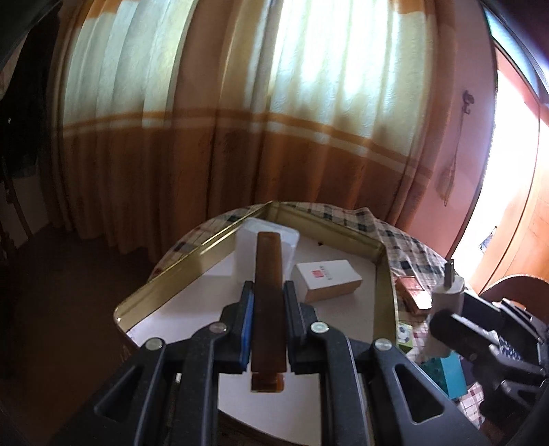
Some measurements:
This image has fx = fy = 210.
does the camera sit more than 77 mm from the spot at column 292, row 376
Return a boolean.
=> true
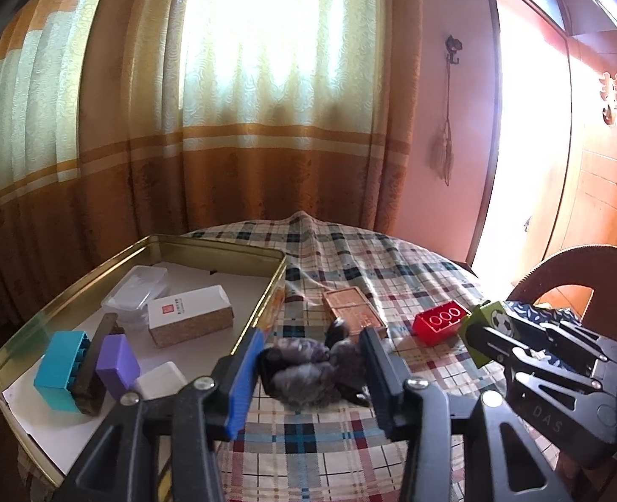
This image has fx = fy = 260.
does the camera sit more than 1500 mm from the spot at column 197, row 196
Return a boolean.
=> false
